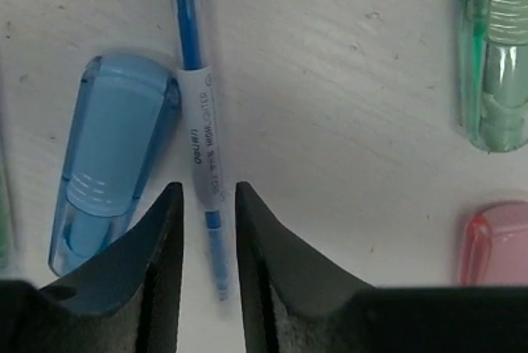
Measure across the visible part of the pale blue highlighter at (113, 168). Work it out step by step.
Actual span ≈ 2.4 cm
Edges: (65, 158), (148, 176)
Span in the image = √((148 − 65)² + (176 − 158)²) = 85 px
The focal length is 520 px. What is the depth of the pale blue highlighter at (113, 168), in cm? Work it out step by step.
Depth = focal length × actual span ÷ span in the image = 520 × 2.4 ÷ 85 = 14.7 cm
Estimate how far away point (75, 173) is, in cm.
15.1
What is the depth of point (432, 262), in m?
0.185
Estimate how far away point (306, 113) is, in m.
0.155
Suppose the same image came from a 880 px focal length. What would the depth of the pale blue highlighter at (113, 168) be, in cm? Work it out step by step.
Depth = focal length × actual span ÷ span in the image = 880 × 2.4 ÷ 85 = 24.8 cm
